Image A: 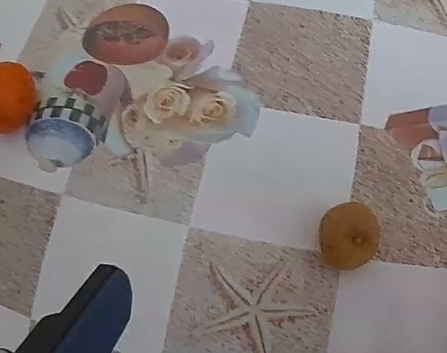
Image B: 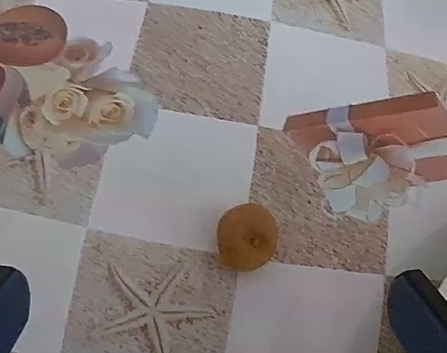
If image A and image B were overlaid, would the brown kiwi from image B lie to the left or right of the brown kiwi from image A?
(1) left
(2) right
1
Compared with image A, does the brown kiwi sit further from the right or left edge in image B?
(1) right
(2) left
1
